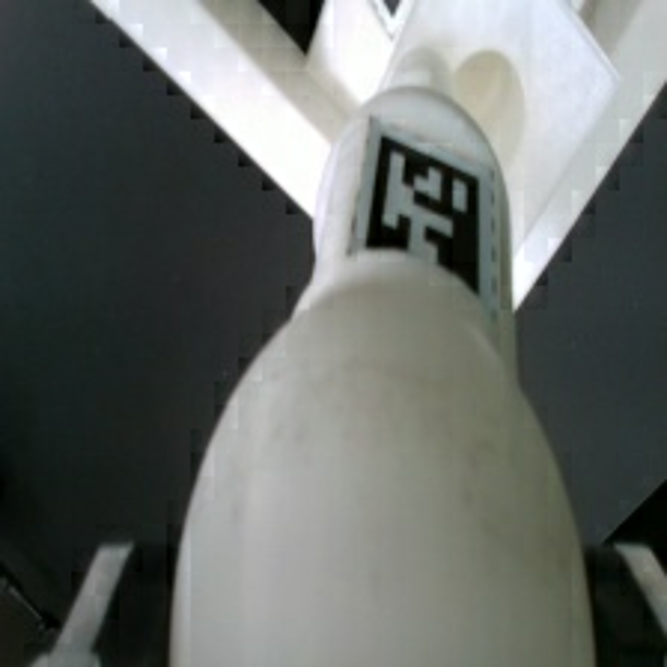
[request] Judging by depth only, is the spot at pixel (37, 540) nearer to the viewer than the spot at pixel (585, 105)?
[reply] no
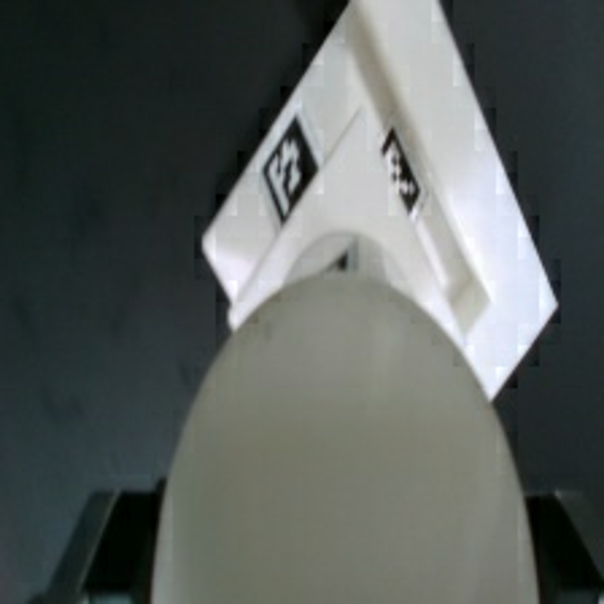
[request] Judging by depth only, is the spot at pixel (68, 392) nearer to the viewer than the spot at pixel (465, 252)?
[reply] no
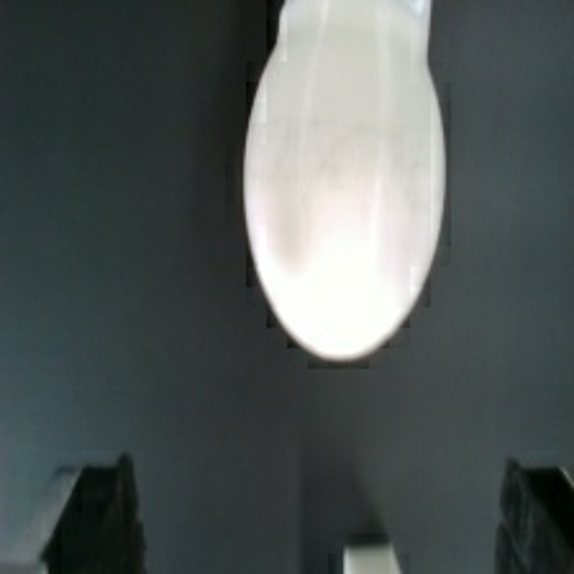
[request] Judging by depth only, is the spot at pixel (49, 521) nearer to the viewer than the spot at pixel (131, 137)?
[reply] yes
